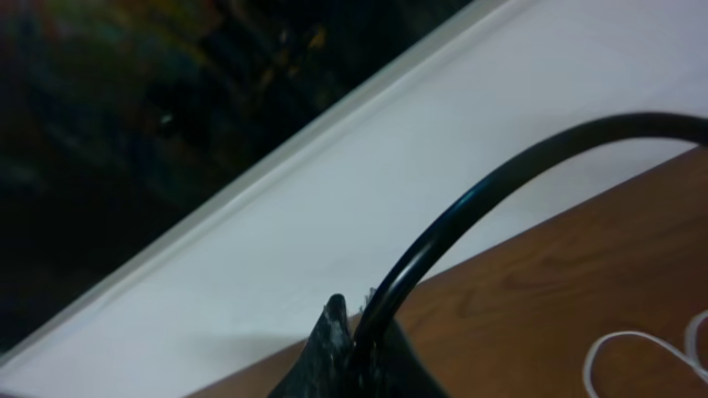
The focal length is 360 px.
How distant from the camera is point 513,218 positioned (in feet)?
2.03

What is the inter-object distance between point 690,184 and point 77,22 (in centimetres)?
88.9

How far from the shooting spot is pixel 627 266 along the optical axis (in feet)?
1.66

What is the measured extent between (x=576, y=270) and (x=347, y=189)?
1.220ft

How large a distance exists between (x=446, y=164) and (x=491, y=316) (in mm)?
262

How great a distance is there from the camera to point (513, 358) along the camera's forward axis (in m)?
0.52

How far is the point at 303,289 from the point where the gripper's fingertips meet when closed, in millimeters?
635

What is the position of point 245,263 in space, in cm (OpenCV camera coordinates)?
(-19.2, 12.0, 65.1)

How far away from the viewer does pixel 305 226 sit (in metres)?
0.60

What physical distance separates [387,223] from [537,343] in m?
0.28

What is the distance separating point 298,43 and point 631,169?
0.56m

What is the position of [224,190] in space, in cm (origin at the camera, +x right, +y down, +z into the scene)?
(-21.3, -1.1, 60.3)

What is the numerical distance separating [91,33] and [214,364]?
73.7cm

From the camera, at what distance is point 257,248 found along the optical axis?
2.062ft

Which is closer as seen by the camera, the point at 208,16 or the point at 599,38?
the point at 599,38

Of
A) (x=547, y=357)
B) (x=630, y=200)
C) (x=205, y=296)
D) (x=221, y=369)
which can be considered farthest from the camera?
(x=221, y=369)

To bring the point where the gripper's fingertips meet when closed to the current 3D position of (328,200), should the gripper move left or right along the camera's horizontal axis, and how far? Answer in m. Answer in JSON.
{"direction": "left", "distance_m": 0.036}

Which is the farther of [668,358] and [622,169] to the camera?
[622,169]

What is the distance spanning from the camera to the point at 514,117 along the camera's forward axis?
496 millimetres

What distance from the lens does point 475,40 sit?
0.43 m

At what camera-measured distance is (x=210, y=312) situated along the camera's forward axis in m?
0.74

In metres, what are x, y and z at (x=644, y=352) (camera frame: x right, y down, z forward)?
(0.362, 0.191, 0.439)

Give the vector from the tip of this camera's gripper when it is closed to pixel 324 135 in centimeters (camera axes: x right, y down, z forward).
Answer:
(-3.7, -12.3, 41.7)

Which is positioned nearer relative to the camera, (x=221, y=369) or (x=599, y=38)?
(x=599, y=38)

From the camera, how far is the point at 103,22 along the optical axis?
1.557 feet

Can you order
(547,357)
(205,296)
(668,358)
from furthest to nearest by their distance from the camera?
(205,296), (547,357), (668,358)

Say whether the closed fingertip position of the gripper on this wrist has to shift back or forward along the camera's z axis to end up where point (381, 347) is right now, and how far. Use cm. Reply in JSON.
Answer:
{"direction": "back", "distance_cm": 1.9}
